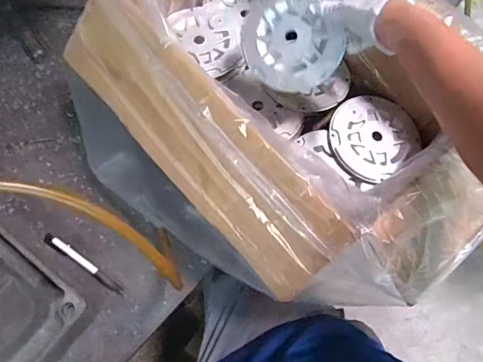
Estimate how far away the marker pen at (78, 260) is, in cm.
60.5
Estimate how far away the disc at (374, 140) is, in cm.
63.1
